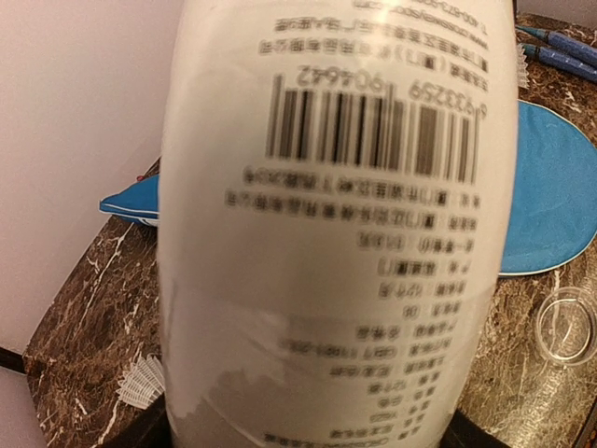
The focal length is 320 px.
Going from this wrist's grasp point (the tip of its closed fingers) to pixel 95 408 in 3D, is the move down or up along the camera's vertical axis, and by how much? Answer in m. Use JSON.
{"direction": "down", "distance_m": 0.192}

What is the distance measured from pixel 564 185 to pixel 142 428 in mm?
359

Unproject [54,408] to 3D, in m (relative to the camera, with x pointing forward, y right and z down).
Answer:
(0.355, -0.376, 0.292)

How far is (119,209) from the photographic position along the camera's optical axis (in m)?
0.425

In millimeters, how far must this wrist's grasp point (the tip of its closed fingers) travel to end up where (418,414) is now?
49

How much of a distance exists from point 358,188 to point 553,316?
26.9 cm

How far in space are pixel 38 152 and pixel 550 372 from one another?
2.385 ft

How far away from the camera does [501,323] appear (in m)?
0.216

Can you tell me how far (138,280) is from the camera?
0.413m

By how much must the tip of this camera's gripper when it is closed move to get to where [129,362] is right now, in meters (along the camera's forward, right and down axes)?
(0.253, -0.207, 0.120)

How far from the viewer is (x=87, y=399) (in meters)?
0.339

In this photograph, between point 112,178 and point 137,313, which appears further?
point 112,178

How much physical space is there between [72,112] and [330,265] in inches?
23.19

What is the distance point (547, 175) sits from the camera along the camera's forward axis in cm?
24.4

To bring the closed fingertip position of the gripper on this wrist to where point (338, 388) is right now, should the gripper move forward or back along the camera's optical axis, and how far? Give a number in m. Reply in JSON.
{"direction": "back", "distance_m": 0.044}

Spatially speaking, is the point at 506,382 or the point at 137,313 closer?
the point at 506,382

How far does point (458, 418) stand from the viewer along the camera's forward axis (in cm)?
6.1

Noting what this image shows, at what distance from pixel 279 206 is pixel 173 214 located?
0.023m

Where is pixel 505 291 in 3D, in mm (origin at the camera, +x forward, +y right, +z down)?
(227, 183, 57)

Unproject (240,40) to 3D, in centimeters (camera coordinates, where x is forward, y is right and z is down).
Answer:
(4.8, -0.9, -3.1)

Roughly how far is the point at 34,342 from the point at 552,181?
834 mm

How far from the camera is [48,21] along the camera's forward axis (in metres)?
0.345

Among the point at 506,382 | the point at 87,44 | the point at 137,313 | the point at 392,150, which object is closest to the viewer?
the point at 392,150

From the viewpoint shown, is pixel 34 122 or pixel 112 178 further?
pixel 112 178

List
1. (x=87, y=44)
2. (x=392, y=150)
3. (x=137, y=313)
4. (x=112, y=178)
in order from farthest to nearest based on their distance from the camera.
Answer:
(x=112, y=178) → (x=87, y=44) → (x=137, y=313) → (x=392, y=150)

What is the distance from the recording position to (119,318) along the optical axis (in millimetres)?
391

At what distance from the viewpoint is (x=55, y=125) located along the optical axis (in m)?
0.430
